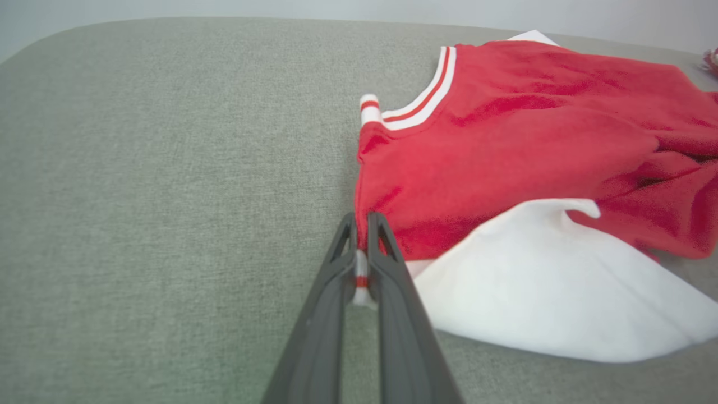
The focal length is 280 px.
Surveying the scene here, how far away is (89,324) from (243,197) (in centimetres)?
8.0

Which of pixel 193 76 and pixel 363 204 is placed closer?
pixel 363 204

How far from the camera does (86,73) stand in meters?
0.195

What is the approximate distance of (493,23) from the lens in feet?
1.621

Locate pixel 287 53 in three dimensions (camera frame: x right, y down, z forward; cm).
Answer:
(-5.7, -11.9, 22.7)

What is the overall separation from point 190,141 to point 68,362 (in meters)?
0.116

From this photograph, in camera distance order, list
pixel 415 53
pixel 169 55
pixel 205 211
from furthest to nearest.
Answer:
pixel 415 53, pixel 169 55, pixel 205 211

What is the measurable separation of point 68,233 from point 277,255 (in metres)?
0.101

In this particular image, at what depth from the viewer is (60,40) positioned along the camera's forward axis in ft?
0.745

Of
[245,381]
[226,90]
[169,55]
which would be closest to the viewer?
[245,381]

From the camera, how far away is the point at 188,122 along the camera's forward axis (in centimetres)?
16.9

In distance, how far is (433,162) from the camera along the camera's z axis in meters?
0.141

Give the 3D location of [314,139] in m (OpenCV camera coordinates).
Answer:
(-0.025, -0.034, 0.168)

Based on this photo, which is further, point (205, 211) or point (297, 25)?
point (297, 25)

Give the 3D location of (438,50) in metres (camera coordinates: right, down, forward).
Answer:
(0.079, -0.138, 0.257)

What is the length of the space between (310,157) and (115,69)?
177mm

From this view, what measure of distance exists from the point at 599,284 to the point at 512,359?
5.2 cm

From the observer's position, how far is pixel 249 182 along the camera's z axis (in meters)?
0.146

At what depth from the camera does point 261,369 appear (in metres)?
0.105

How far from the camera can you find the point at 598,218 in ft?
0.440

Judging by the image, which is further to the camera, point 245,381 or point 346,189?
point 346,189

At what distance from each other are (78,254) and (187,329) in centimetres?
6.5

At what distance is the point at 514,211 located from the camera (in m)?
0.123
